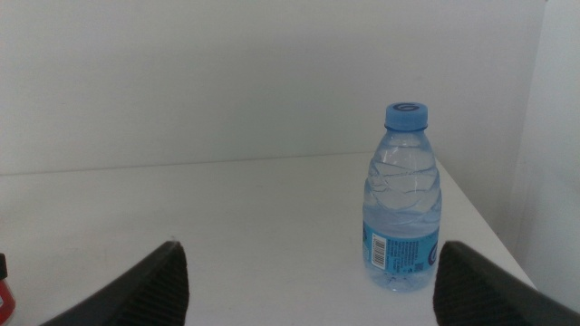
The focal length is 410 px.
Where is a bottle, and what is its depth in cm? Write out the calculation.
Position in the image: (401, 206)
Endpoints: (401, 103), (401, 291)
Apparent span = 291 − 103 = 188 px
True span ≈ 16.5 cm
Distance from the camera = focal length × true span / apparent span = 410 × 16.5 / 188 = 36.0 cm
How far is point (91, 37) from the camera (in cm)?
57.1
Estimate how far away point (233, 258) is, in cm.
41.8
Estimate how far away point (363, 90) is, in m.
0.616
